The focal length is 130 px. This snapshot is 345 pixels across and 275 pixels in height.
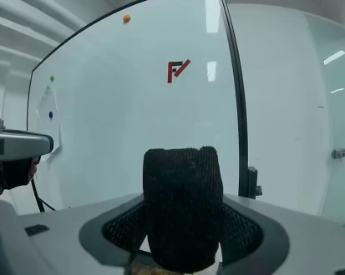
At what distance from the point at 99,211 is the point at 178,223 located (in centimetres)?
5.3

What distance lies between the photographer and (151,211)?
87 millimetres

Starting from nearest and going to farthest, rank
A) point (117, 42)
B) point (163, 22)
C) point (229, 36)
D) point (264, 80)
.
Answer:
point (229, 36)
point (163, 22)
point (117, 42)
point (264, 80)

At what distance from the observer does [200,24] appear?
0.853 ft

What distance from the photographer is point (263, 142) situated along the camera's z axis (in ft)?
1.416

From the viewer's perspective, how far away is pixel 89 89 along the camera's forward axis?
0.372m

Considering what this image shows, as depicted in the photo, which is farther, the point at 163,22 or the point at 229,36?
the point at 163,22

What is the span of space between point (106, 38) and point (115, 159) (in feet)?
1.361

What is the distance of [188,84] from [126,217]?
281mm

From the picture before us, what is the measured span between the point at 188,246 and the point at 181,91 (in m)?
0.282

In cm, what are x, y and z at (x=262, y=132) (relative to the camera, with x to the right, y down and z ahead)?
(35.8, -1.8, 43.2)

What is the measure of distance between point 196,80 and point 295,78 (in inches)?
19.77

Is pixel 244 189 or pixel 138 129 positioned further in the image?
pixel 138 129

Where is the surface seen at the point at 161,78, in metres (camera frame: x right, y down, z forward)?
(-0.029, -0.148, 0.298)

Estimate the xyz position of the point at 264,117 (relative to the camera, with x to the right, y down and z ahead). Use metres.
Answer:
(0.366, -0.079, 0.427)

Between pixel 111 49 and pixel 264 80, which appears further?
pixel 264 80

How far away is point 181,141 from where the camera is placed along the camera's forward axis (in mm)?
294

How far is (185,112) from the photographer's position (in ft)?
0.940

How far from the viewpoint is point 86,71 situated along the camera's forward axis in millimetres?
376

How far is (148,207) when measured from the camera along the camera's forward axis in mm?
89

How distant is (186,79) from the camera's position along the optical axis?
281 millimetres

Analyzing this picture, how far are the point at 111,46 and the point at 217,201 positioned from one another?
1.618ft

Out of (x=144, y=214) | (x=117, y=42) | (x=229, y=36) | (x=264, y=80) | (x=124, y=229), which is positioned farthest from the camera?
(x=264, y=80)
